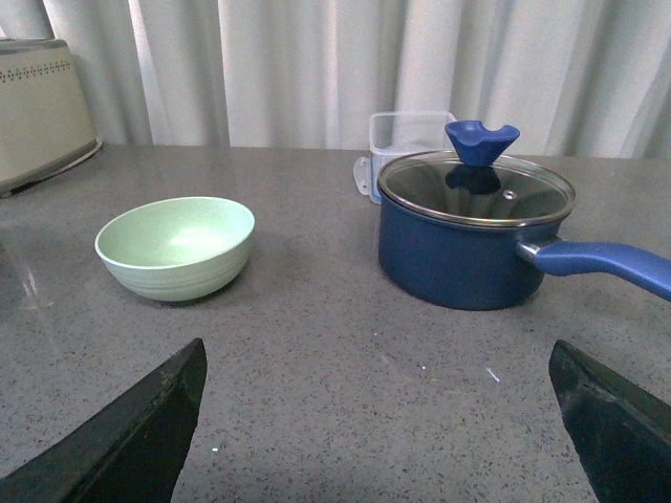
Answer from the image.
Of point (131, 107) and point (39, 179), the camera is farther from point (131, 107).
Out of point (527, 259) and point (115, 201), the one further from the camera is point (115, 201).
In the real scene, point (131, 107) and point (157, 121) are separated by 59 mm, point to point.
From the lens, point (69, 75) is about 678 mm away.
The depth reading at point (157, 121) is 761 mm.
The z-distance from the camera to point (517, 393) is 286 mm.
